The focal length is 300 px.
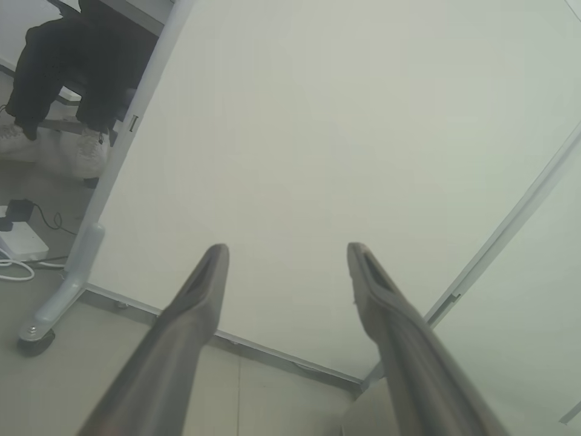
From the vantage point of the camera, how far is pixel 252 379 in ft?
2.677

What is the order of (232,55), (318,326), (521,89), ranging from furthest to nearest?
(318,326) > (521,89) > (232,55)

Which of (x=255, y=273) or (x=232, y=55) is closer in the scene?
(x=232, y=55)

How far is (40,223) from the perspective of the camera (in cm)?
90.5

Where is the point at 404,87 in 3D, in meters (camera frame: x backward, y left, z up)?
(-0.631, -0.246, 0.282)

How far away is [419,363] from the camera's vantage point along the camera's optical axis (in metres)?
0.059

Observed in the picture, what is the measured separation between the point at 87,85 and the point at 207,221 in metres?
0.802

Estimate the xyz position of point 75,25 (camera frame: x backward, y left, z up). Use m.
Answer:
(-0.932, 0.711, 0.637)

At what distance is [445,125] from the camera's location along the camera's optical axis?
683 mm

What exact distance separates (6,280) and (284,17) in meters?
0.844

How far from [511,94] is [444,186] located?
0.260 metres

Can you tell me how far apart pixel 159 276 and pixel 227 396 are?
0.336 metres

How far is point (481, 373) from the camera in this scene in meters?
1.089

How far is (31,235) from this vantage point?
806 millimetres

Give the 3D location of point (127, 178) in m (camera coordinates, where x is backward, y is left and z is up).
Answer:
(-0.619, 0.343, 0.082)

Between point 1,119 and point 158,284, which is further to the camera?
point 1,119

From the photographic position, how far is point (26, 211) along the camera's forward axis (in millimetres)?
828

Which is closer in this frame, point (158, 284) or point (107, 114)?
point (158, 284)

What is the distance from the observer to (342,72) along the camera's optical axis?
599 millimetres

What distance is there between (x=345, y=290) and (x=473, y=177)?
44.8 cm

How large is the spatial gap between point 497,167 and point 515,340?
0.690 metres

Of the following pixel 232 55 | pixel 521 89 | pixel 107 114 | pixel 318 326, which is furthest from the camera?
pixel 107 114

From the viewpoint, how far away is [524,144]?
2.419ft
